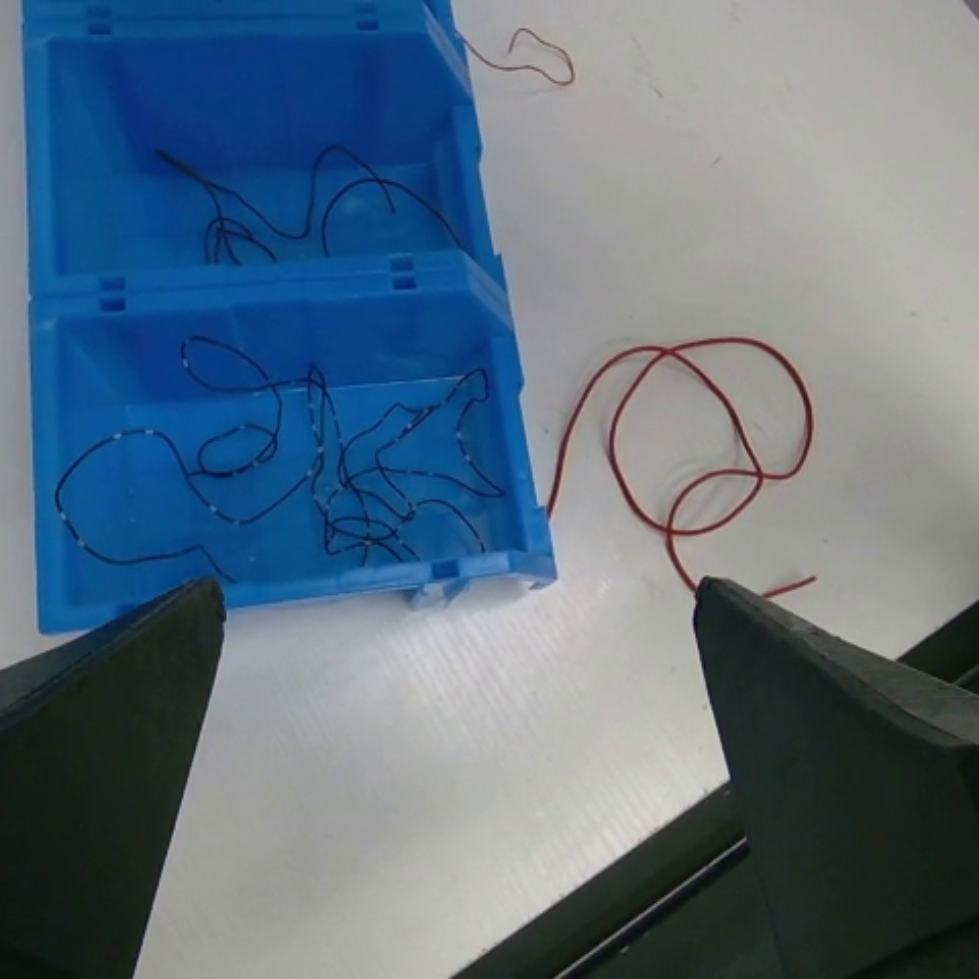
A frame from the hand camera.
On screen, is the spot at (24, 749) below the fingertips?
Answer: yes
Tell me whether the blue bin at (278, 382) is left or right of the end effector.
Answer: left
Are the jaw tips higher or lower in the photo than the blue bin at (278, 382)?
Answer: lower
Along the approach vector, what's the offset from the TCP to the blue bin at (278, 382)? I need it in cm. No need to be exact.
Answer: 25
